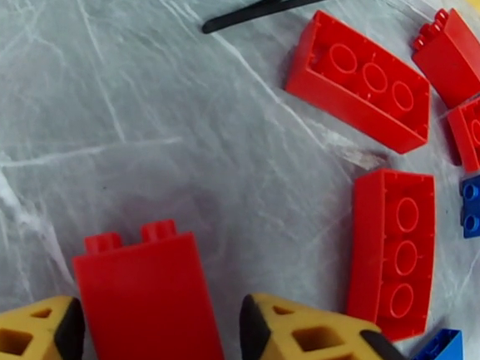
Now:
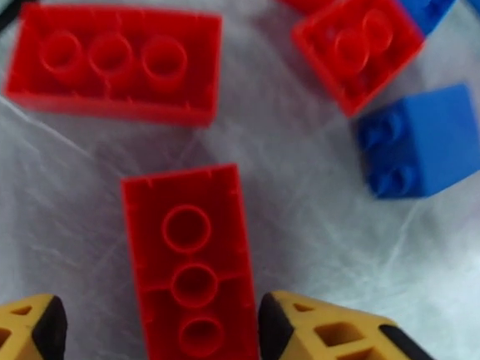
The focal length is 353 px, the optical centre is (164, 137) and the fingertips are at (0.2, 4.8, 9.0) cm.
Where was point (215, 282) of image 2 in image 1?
[415, 257]
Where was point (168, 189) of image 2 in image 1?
[401, 184]
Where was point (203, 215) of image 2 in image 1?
[415, 207]
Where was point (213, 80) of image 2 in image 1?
[427, 122]
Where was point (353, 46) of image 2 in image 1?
[477, 130]
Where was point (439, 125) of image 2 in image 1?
out of view
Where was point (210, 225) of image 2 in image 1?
[418, 215]
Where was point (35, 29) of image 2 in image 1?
[323, 32]
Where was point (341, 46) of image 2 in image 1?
[473, 127]
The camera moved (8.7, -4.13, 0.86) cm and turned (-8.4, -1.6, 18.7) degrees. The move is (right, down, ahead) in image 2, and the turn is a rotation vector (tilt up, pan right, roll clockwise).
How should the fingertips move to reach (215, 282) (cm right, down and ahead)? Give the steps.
Same point in image 1: (415, 257)
Lens distortion: too large to triangulate
Depth ~ 8.7 cm
Right of the camera ~ 1.4 cm
Down from the camera ~ 3.8 cm
From the fingertips = (right, down, depth) - fingertips = (1.4, 3.8, 8.7) - (0.2, 4.8, 9.0) = (1.2, -1.0, -0.3) cm
Between the fingers? maybe
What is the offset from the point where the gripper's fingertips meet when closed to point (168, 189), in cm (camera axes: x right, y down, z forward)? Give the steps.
Same point in image 1: (401, 184)
Lens distortion: too large to triangulate
Depth ~ 9.4 cm
Right of the camera = (x - centre x) * depth / focal length = (168 - 164) * 9.4 / 353 = 0.1 cm
Down from the camera = (y - centre y) * depth / focal length = (189 - 137) * 9.4 / 353 = 1.4 cm
From the fingertips = (right, down, depth) - fingertips = (0.1, 1.4, 9.4) - (0.2, 4.8, 9.0) = (-0.1, -3.4, 0.4) cm
Between the fingers? no
